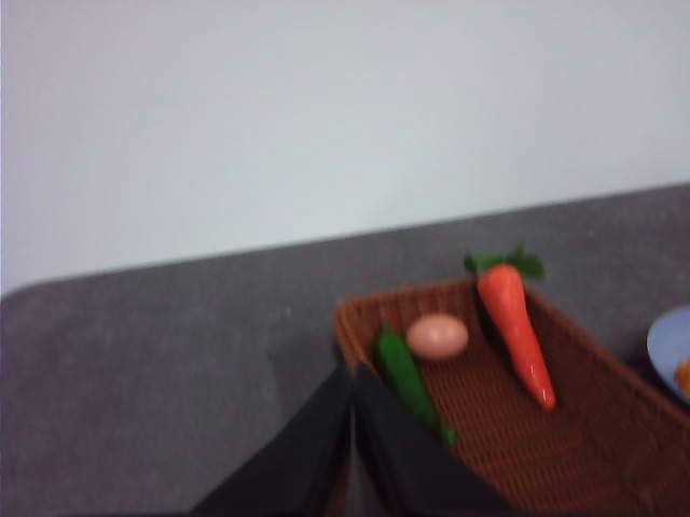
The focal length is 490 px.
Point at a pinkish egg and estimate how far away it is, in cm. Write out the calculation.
Location: (437, 336)
Opposite edges: (406, 337), (468, 337)
Size in the image = 468 - 406 = 62 px
Real size: about 5.8 cm
Distance = focal length * real size / size in the image = 490 * 5.8 / 62 = 45.8 cm
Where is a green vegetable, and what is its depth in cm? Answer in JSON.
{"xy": [406, 378], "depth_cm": 41.0}
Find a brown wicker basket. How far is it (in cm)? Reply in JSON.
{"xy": [582, 431], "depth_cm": 38.2}
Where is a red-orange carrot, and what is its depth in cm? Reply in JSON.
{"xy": [515, 330], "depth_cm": 44.4}
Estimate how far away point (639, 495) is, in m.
0.327
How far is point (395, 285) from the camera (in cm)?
64.4
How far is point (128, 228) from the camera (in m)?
0.724
